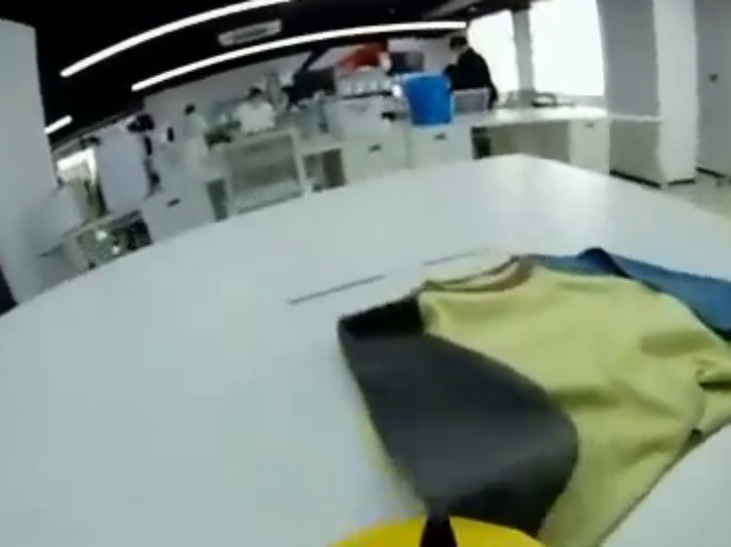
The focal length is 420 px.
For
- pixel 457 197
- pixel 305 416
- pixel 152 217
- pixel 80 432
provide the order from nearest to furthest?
pixel 305 416, pixel 80 432, pixel 457 197, pixel 152 217

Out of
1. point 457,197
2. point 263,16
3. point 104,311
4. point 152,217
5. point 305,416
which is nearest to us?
point 305,416

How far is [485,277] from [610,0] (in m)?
4.711

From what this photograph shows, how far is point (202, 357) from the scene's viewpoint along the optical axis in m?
0.439

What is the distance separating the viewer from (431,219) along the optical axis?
706mm

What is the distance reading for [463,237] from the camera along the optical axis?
605 millimetres

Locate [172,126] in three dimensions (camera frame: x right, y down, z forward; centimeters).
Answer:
(-312.3, -240.9, 596.8)

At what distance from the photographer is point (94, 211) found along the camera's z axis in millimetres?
2146

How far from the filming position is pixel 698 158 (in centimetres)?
370.8

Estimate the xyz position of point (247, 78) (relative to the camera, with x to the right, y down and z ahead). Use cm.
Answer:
(-193.1, -309.7, 600.8)

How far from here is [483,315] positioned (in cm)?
37.4

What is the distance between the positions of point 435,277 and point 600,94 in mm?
5075

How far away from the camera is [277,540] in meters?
0.219

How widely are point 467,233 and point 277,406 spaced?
15.51 inches

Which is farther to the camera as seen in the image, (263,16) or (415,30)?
(415,30)

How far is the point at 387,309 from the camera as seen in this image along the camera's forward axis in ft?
1.266

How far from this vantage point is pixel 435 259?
1.796 ft

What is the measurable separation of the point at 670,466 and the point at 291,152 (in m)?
2.256

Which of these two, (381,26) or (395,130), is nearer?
(395,130)

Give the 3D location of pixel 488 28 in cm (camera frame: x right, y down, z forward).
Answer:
(172.9, -395.7, 568.6)

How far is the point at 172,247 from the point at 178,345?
0.514 metres

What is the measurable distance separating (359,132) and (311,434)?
2.280 meters

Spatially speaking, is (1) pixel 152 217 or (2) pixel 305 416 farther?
(1) pixel 152 217
